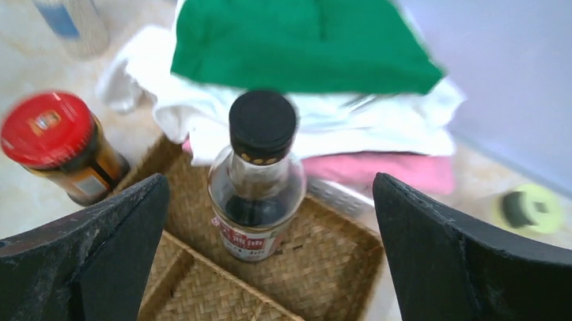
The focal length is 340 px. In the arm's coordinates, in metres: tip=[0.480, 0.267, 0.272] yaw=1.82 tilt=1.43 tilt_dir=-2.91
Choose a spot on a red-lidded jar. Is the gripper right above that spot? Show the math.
Red-lidded jar: pixel (51, 134)
Where the gripper would land: (258, 234)
Error right in the picture ≈ -0.159 m
Error up in the picture ≈ 0.076 m
Picture right, in the arm's axes = (cos(yaw), sin(yaw)) = (cos(1.82), sin(1.82)) = (-0.247, 0.969)
Picture up, in the arm's axes = (-sin(yaw), cos(yaw)) = (-0.969, -0.247)
Move = error right * picture right + error up * picture up = -0.159 * (-0.247, 0.969) + 0.076 * (-0.969, -0.247) = (-0.034, -0.173) m
Goal = tip + move = (0.480, 0.267) + (-0.034, -0.173) = (0.446, 0.094) m
Length of the move = sqrt((-0.034)^2 + (-0.173)^2) = 0.176 m
Lined up (within 0.02 m)? 0.176 >= 0.02, so no
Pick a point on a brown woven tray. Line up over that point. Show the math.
Brown woven tray: pixel (332, 258)
Where the gripper would land: (258, 234)
Error right in the picture ≈ 0.090 m
Error up in the picture ≈ 0.020 m, after correcting for the viewing angle (in raw pixels, the point is below the landing spot)
Picture right, in the arm's axes = (cos(yaw), sin(yaw)) = (cos(1.82), sin(1.82)) = (-0.247, 0.969)
Picture up, in the arm's axes = (-sin(yaw), cos(yaw)) = (-0.969, -0.247)
Move = error right * picture right + error up * picture up = 0.090 * (-0.247, 0.969) + 0.020 * (-0.969, -0.247) = (-0.042, 0.082) m
Goal = tip + move = (0.480, 0.267) + (-0.042, 0.082) = (0.438, 0.349) m
Length of the move = sqrt((-0.042)^2 + 0.082^2) = 0.092 m
Already lined up (within 0.02 m)? 0.092 >= 0.02, so no
